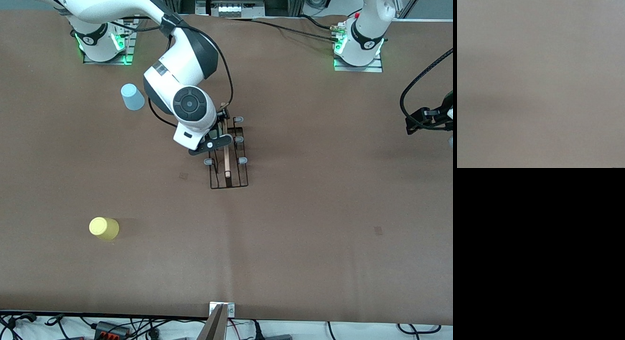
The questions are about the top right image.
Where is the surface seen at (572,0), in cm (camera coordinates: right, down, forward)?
(5.7, -15.3, 50.0)

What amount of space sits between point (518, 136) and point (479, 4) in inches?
10.54

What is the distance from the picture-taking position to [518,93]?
1.801 feet

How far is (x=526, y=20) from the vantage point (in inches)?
20.25

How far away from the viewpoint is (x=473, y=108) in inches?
22.15

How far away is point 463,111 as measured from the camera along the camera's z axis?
565 mm

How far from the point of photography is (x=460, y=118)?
0.57 meters

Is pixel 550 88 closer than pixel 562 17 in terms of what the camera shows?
No

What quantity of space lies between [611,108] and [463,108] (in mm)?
294

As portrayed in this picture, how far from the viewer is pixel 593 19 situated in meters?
0.51

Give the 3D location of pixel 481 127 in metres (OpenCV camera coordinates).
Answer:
(-0.121, 0.087, 0.571)

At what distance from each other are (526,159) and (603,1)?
347mm

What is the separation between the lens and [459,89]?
555 mm

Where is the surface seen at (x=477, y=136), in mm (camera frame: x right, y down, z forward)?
(-129, 107, 576)

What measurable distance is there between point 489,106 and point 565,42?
19.6 centimetres

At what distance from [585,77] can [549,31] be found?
0.11 m

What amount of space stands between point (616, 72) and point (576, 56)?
0.08 meters

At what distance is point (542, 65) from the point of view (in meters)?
0.53

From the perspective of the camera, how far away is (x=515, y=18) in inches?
20.27

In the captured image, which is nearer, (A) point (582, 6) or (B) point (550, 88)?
(A) point (582, 6)
